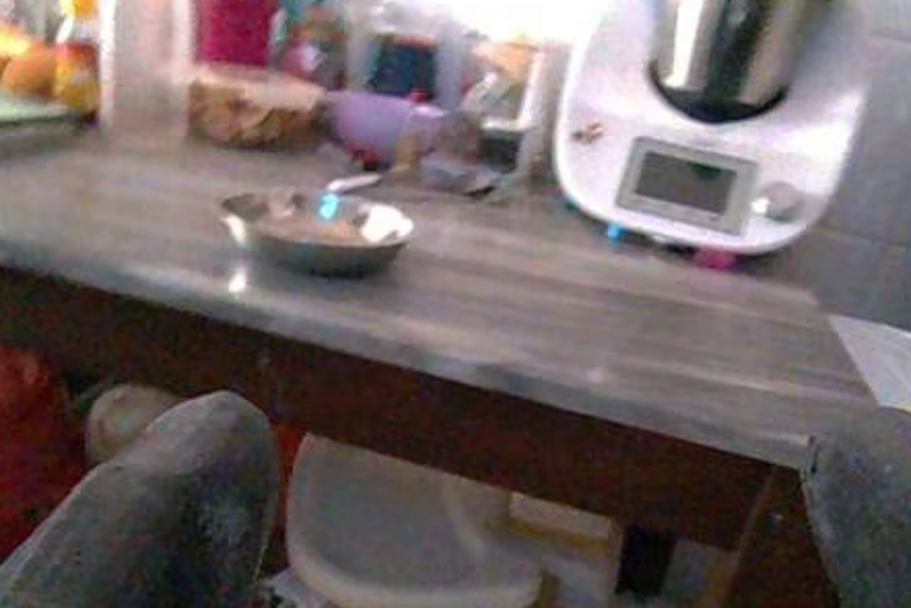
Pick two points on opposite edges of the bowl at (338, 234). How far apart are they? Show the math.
Physical size ≈ 11.4 cm
Edge pixels: (228, 227), (409, 239)
Apparent size = √((409 - 228)² + (239 - 227)²) = 181 px
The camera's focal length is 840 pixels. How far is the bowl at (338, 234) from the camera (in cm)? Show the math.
Distance = focal length × physical size / apparent size = 840 × 11.4 / 181 = 52.9 cm
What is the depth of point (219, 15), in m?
0.920
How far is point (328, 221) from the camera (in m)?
0.603
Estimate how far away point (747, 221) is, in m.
0.759
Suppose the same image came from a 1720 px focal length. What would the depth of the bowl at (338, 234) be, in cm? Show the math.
Distance = focal length × physical size / apparent size = 1720 × 11.4 / 181 = 108.3 cm
